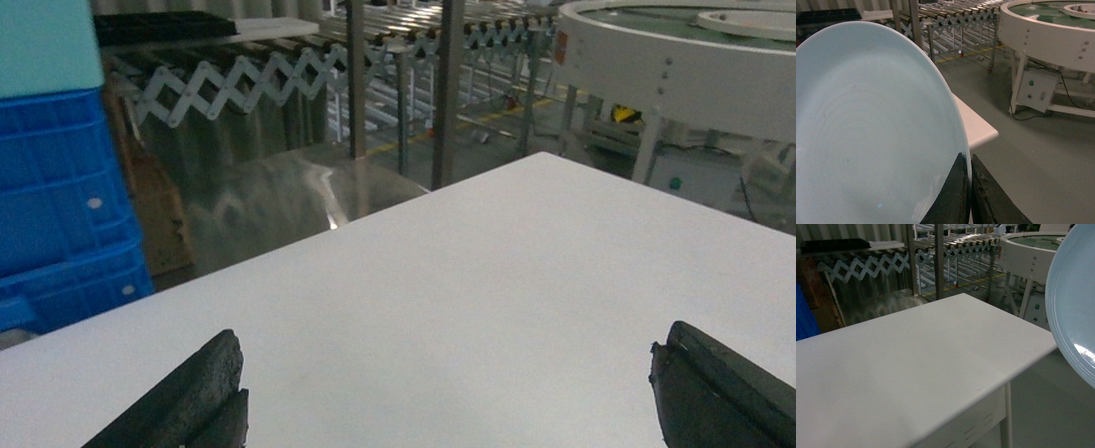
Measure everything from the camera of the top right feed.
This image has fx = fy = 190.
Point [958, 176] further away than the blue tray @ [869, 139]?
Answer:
No
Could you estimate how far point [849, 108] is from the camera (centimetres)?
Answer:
Approximately 14.1 cm
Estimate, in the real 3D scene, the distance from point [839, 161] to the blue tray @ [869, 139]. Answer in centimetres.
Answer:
Approximately 3.1 cm
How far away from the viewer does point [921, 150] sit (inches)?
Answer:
Approximately 4.3 in
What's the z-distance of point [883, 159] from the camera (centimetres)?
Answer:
Approximately 12.5 cm
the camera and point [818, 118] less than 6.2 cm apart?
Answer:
No
